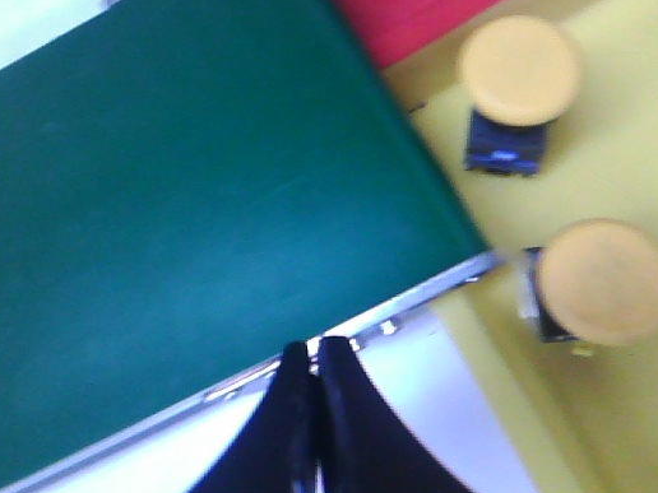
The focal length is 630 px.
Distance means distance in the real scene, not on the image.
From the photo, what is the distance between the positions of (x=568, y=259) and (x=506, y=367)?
0.067 metres

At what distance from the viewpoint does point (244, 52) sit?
228 millimetres

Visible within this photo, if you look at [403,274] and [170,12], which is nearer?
[403,274]

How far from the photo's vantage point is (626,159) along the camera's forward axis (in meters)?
0.271

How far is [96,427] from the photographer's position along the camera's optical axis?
0.215 metres

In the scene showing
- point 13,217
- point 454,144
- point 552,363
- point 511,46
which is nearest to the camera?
point 511,46

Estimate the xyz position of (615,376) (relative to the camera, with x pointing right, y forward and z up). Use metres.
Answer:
(0.114, 0.259, -0.052)

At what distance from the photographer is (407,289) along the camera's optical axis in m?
0.207

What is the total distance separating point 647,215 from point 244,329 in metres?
0.174

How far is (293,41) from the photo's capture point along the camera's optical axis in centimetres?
22.6

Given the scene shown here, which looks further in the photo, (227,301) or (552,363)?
(552,363)

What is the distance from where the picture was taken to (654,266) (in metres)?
0.195

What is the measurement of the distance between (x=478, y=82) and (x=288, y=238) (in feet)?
0.270

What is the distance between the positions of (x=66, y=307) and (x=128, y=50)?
98 mm

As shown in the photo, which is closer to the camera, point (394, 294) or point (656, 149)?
point (394, 294)

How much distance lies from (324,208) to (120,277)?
0.076 m

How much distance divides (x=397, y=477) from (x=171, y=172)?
0.570 ft

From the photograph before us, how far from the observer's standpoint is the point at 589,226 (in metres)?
0.200

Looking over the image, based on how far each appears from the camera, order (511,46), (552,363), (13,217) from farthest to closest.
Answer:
(552,363) → (13,217) → (511,46)

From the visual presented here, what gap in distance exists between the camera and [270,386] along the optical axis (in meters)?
0.095

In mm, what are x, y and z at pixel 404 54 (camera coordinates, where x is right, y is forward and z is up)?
(32, 261, 81)

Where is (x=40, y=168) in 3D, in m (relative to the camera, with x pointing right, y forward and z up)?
(-0.108, 0.232, 0.029)

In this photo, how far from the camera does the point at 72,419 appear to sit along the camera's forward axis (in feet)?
0.709
